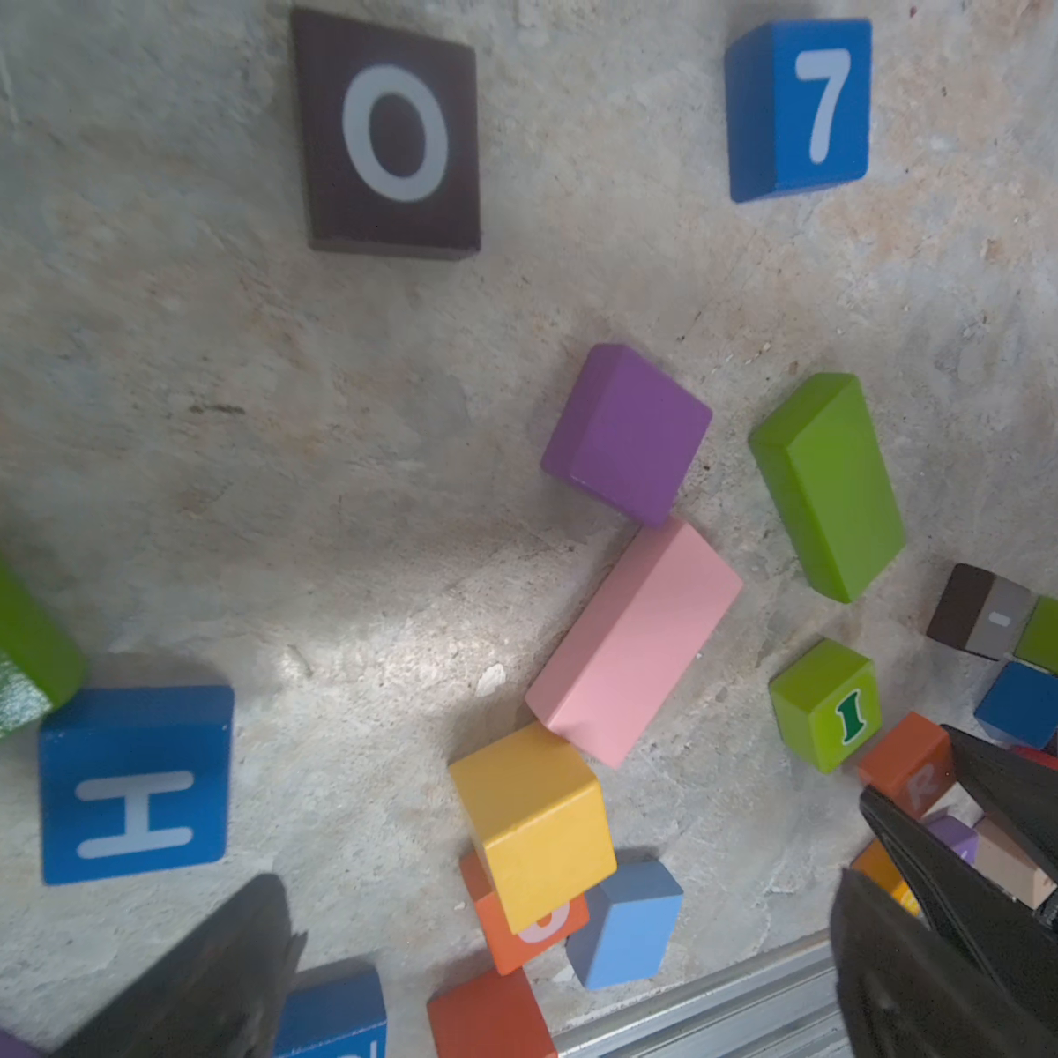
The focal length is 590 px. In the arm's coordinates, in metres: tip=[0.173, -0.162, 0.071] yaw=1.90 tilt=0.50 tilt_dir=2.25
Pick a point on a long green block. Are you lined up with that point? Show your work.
Long green block: at (829, 484)
Where the gripper would land: (453, 704)
Error right in the image ~ 0.103 m
Error up in the image ~ 0.046 m
Image right, in the arm's axes = (cos(yaw), sin(yaw)) = (cos(1.90), sin(1.90)) = (-0.323, 0.946)
Image up, in the arm's axes = (-sin(yaw), cos(yaw)) = (-0.946, -0.323)
Move = error right * image right + error up * image up = 0.103 * (-0.323, 0.946) + 0.046 * (-0.946, -0.323) = (-0.077, 0.083) m
Goal = tip + move = (0.173, -0.162) + (-0.077, 0.083) = (0.096, -0.079) m
Length of the move = sqrt((-0.077)**2 + 0.083**2) = 0.113 m
Lined up (within 0.02 m)? 0.113 >= 0.02, so no
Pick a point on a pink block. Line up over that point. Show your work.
Pink block: at (636, 640)
Where the gripper would land: (453, 704)
Error right in the image ~ 0.043 m
Error up in the image ~ 0.014 m
Image right, in the arm's axes = (cos(yaw), sin(yaw)) = (cos(1.90), sin(1.90)) = (-0.323, 0.946)
Image up, in the arm's axes = (-sin(yaw), cos(yaw)) = (-0.946, -0.323)
Move = error right * image right + error up * image up = 0.043 * (-0.323, 0.946) + 0.014 * (-0.946, -0.323) = (-0.027, 0.036) m
Goal = tip + move = (0.173, -0.162) + (-0.027, 0.036) = (0.146, -0.126) m
Length of the move = sqrt((-0.027)**2 + 0.036**2) = 0.045 m
Lined up already (within 0.02 m)? 0.045 >= 0.02, so no
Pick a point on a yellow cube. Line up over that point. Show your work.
Yellow cube: at (535, 823)
Where the gripper would land: (453, 704)
Error right in the image ~ 0.009 m
Error up in the image ~ -0.016 m
Image right, in the arm's axes = (cos(yaw), sin(yaw)) = (cos(1.90), sin(1.90)) = (-0.323, 0.946)
Image up, in the arm's axes = (-sin(yaw), cos(yaw)) = (-0.946, -0.323)
Move = error right * image right + error up * image up = 0.009 * (-0.323, 0.946) + (-0.016) * (-0.946, -0.323) = (0.012, 0.014) m
Goal = tip + move = (0.173, -0.162) + (0.012, 0.014) = (0.185, -0.148) m
Length of the move = sqrt(0.012**2 + 0.014**2) = 0.018 m
Lined up already (within 0.02 m)? 0.018 < 0.02, so yes
